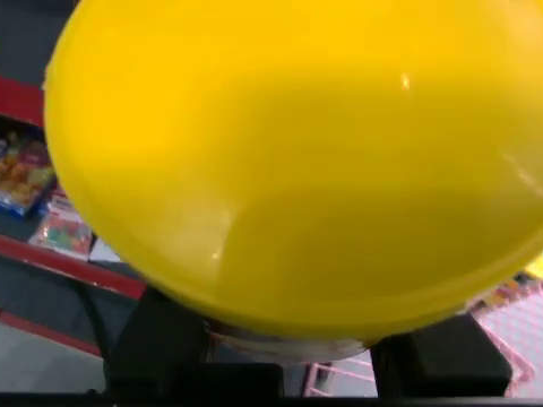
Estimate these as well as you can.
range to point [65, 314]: 1.01 metres
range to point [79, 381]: 0.98 metres
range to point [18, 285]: 1.04 metres
